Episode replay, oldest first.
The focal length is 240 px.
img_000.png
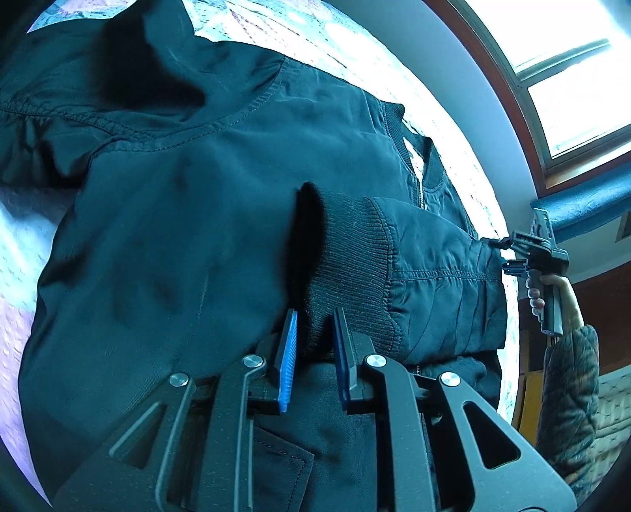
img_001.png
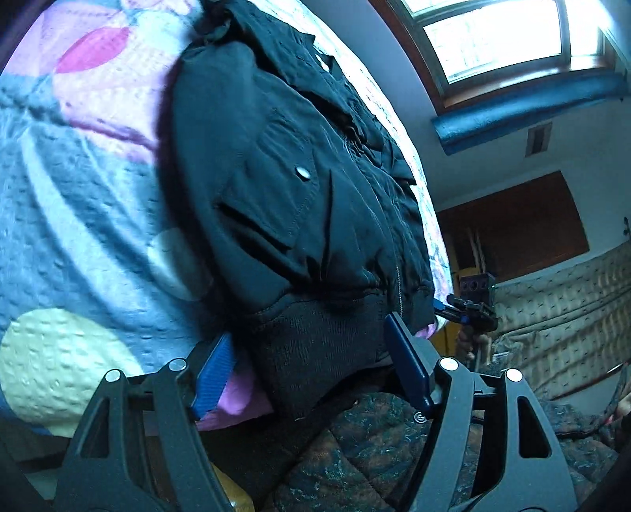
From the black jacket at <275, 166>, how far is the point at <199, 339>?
I get 11.2cm.
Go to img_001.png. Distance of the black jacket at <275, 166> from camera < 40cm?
yes
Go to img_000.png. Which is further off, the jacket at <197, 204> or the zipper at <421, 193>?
Looks like the zipper.
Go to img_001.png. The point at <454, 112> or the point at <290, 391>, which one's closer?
The point at <290, 391> is the nearer one.
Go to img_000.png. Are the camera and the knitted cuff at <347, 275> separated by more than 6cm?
yes
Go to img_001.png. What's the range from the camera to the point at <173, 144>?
9.2cm, roughly.
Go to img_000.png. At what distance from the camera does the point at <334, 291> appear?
Maybe 12.2cm.
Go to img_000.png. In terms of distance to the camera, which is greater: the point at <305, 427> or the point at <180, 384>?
The point at <305, 427> sits farther back.
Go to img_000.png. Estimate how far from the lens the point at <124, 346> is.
It's about 6.3cm away.
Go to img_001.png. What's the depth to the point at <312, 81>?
Somewhere near 25.8cm.
